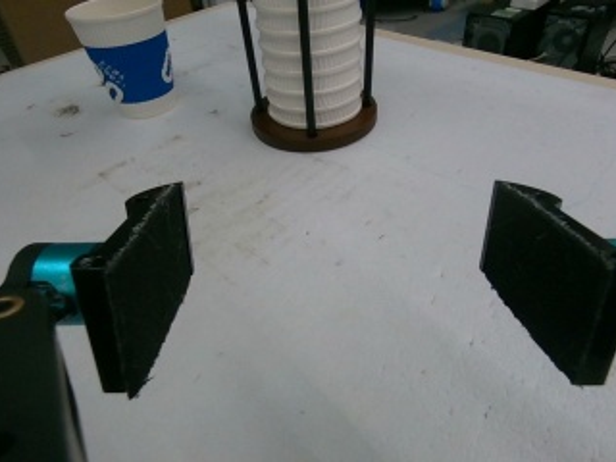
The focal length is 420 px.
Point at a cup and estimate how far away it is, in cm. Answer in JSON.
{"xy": [118, 25], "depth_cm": 33.3}
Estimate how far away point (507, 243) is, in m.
0.100
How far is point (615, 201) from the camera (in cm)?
25.6
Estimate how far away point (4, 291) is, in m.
0.070
